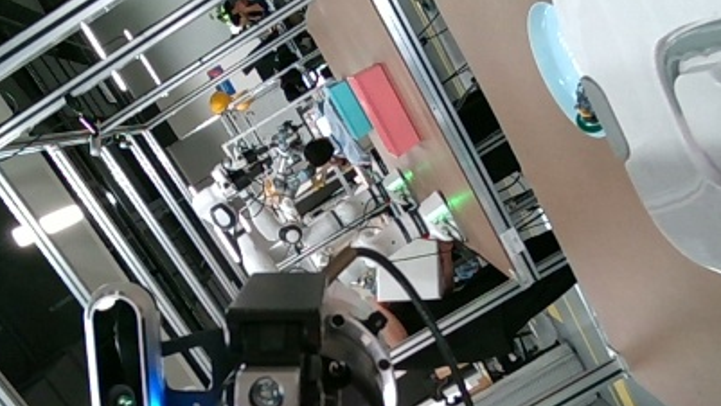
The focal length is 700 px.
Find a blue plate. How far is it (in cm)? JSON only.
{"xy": [554, 61], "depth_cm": 92.6}
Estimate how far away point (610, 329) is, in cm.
146.7
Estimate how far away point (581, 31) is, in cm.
44.7
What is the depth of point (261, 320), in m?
0.293
